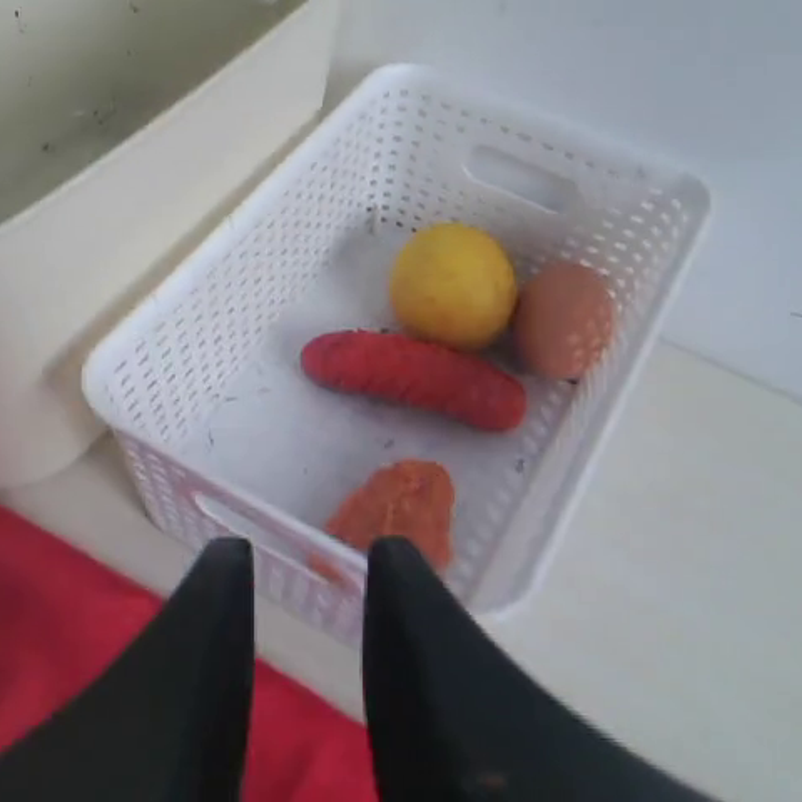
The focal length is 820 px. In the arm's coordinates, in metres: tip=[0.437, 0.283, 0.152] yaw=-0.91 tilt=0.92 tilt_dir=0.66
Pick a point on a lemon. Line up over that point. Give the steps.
Lemon: pixel (450, 284)
Going straight down, the gripper lands at: (289, 758)
Error right in the picture ≈ 0.062 m
Error up in the picture ≈ 0.172 m
Picture right, in the arm's axes = (cos(yaw), sin(yaw)) = (cos(-0.91), sin(-0.91)) = (0.614, -0.790)
Picture up, in the arm's axes = (-sin(yaw), cos(yaw)) = (0.790, 0.614)
Move = error right × picture right + error up × picture up = 0.062 × (0.614, -0.790) + 0.172 × (0.790, 0.614) = (0.174, 0.057) m
Goal = tip + move = (0.437, 0.283) + (0.174, 0.057) = (0.611, 0.340) m
Length of the move = √(0.174² + 0.057²) = 0.183 m
Lined up before moving (within 0.02 m)? 0.183 ≥ 0.02, so no
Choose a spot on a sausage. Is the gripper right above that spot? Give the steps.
Sausage: pixel (415, 380)
Going straight down, the gripper lands at: (289, 758)
Error right in the picture ≈ 0.048 m
Error up in the picture ≈ 0.137 m
Picture right, in the arm's axes = (cos(yaw), sin(yaw)) = (cos(-0.91), sin(-0.91)) = (0.614, -0.790)
Picture up, in the arm's axes = (-sin(yaw), cos(yaw)) = (0.790, 0.614)
Move = error right × picture right + error up × picture up = 0.048 × (0.614, -0.790) + 0.137 × (0.790, 0.614) = (0.138, 0.046) m
Goal = tip + move = (0.437, 0.283) + (0.138, 0.046) = (0.575, 0.329) m
Length of the move = √(0.138² + 0.046²) = 0.145 m
Lined up (within 0.02 m)? 0.145 ≥ 0.02, so no
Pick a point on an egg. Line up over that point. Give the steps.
Egg: pixel (563, 319)
Going straight down, the gripper lands at: (289, 758)
Error right in the picture ≈ 0.110 m
Error up in the picture ≈ 0.163 m
Picture right, in the arm's axes = (cos(yaw), sin(yaw)) = (cos(-0.91), sin(-0.91)) = (0.614, -0.790)
Picture up, in the arm's axes = (-sin(yaw), cos(yaw)) = (0.790, 0.614)
Move = error right × picture right + error up × picture up = 0.110 × (0.614, -0.790) + 0.163 × (0.790, 0.614) = (0.196, 0.013) m
Goal = tip + move = (0.437, 0.283) + (0.196, 0.013) = (0.633, 0.296) m
Length of the move = √(0.196² + 0.013²) = 0.196 m
Lined up before moving (within 0.02 m)? 0.196 ≥ 0.02, so no
